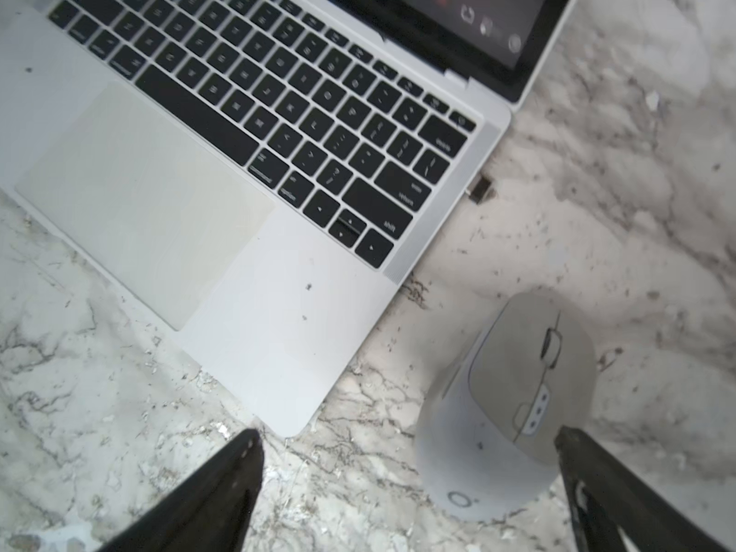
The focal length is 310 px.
What move in the plane at right angles to the fingers makes the tool tip face the laptop at (x=250, y=150) head-on (inches)? left 3.7 in, up 2.6 in
From this vantage point, how far off is the laptop at (x=250, y=150) (inches)? about 7.2 in
The grey mouse at (x=516, y=388), left of the hand or right of it? right
